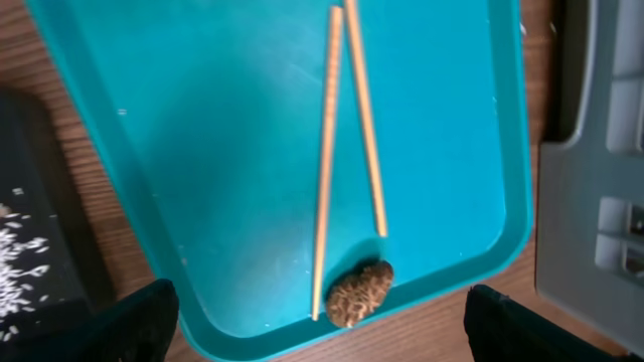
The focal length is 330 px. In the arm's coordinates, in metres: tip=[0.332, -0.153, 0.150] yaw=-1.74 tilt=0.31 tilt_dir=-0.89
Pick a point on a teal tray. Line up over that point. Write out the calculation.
Teal tray: at (193, 73)
Spot straight below the gripper: (279, 180)
Gap right in the image ≈ -0.054 m
Gap up in the image ≈ 0.074 m
Image right, in the arm's axes = (cos(yaw), sin(yaw)) = (cos(-1.74), sin(-1.74)) = (-0.168, -0.986)
Image up, in the arm's axes = (-sin(yaw), cos(yaw)) = (0.986, -0.168)
Move = gap right × image right + gap up × image up = -0.054 × (-0.168, -0.986) + 0.074 × (0.986, -0.168) = (0.082, 0.041) m
Target = tip + move = (0.332, -0.153) + (0.082, 0.041) = (0.414, -0.112) m
Length of the move = √(0.082² + 0.041²) = 0.092 m
Lined up already (within 0.02 m)? 0.092 ≥ 0.02, so no
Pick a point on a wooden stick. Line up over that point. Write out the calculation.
Wooden stick: at (374, 161)
Spot straight below the gripper: (279, 180)
Gap right in the image ≈ 0.074 m
Gap up in the image ≈ 0.014 m
Image right, in the arm's axes = (cos(yaw), sin(yaw)) = (cos(-1.74), sin(-1.74)) = (-0.168, -0.986)
Image up, in the arm's axes = (-sin(yaw), cos(yaw)) = (0.986, -0.168)
Move = gap right × image right + gap up × image up = 0.074 × (-0.168, -0.986) + 0.014 × (0.986, -0.168) = (0.001, -0.075) m
Target = tip + move = (0.332, -0.153) + (0.001, -0.075) = (0.333, -0.228) m
Length of the move = √(0.001² + (-0.075)²) = 0.075 m
Lined up already (within 0.02 m)? 0.075 ≥ 0.02, so no
